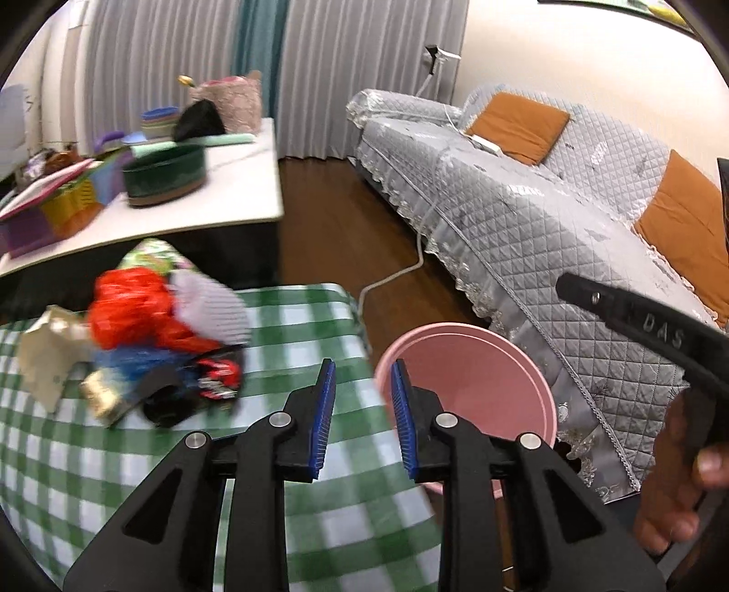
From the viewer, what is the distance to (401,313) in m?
0.82

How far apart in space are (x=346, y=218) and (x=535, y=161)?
932mm

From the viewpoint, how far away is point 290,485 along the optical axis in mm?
179

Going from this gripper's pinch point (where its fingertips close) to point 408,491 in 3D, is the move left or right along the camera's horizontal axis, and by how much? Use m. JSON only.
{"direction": "right", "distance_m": 0.035}

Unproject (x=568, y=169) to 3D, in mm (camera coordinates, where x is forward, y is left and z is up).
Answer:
(917, -914, 574)

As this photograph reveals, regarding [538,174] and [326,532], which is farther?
[538,174]

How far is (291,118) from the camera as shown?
5.596 feet

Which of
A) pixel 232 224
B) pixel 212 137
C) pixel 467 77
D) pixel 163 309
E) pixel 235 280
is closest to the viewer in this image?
pixel 163 309

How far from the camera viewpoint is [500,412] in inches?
15.20

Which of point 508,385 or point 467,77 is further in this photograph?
point 467,77

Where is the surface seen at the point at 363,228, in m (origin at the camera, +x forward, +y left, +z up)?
(1.194, 0.005, 0.297)

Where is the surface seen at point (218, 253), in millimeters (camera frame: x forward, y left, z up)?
(292, 171, 50)

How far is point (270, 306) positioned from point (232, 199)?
14.8 cm

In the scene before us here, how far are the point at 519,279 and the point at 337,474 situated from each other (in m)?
0.58

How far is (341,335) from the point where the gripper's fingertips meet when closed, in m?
0.18

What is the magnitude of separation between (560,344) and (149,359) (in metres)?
0.67

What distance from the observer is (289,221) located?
116.8 centimetres

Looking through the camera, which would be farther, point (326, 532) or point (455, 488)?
point (326, 532)

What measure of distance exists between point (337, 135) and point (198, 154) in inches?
74.55

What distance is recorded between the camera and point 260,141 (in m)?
0.61

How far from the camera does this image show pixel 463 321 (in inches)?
32.55

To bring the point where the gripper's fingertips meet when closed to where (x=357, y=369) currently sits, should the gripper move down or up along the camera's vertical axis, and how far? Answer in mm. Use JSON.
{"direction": "down", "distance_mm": 38}

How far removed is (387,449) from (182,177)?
0.41 metres

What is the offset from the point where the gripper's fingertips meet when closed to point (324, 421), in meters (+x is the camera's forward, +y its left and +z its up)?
(-0.045, 0.013, -0.006)

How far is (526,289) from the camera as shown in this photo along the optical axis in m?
0.57

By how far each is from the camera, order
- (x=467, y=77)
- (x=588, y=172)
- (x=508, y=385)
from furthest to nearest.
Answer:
(x=467, y=77) → (x=588, y=172) → (x=508, y=385)

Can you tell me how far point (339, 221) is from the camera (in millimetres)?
1222
